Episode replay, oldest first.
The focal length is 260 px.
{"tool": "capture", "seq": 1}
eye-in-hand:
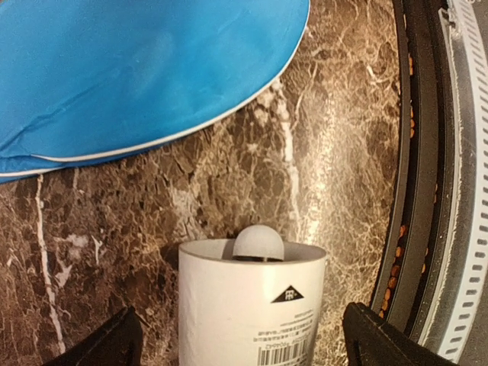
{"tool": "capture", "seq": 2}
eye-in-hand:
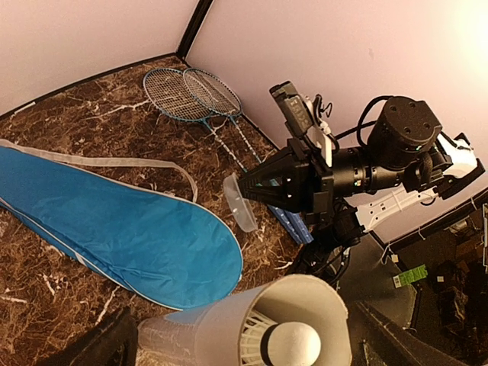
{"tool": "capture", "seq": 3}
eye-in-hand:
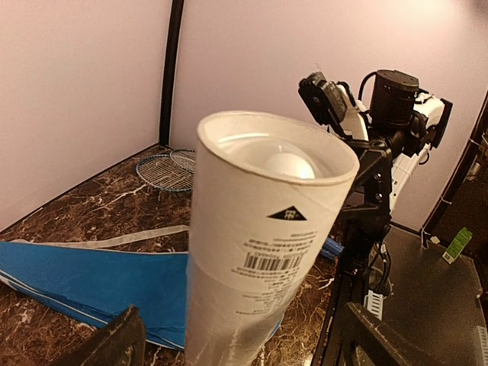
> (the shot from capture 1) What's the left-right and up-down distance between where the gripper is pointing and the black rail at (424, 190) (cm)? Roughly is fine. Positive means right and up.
[13, 2]
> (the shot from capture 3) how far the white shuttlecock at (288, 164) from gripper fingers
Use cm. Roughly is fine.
7
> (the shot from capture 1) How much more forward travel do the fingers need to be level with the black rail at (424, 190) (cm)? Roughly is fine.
8
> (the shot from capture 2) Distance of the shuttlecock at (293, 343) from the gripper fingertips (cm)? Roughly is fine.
4
